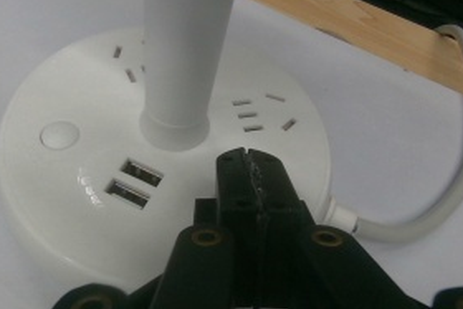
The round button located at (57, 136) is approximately 1.1 centimeters in width.
